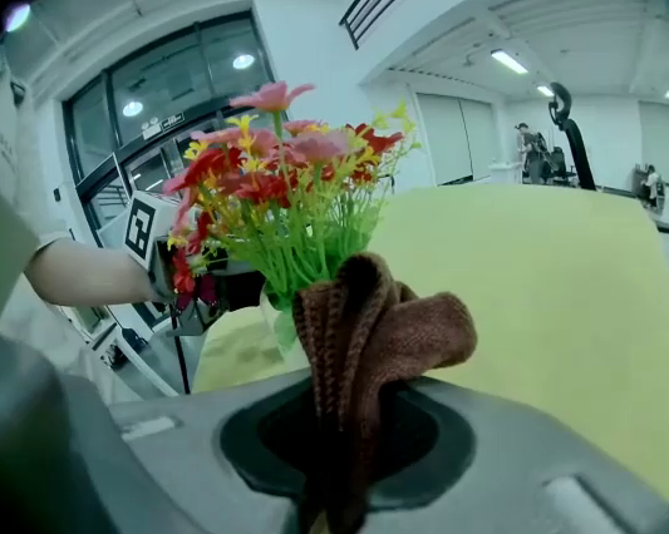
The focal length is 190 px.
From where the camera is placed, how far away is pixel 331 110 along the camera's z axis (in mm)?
2443

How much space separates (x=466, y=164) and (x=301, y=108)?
13.195 ft

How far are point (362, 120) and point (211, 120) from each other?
229.8 centimetres

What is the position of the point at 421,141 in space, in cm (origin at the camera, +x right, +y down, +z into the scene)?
(159.4, -242.4, 301.8)

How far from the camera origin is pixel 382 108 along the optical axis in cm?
262.7

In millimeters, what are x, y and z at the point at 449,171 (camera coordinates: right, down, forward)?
(2595, -2236, 3634)

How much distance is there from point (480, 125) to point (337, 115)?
4.181 meters

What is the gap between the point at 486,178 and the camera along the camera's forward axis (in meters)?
4.089

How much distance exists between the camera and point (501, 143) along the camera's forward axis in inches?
146.63

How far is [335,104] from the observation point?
241.9cm

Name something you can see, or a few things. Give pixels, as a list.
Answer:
- pot (280, 324)
- brown cloth (368, 319)

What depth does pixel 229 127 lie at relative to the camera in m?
2.302

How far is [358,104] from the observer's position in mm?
2508

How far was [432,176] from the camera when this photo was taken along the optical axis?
3344 mm
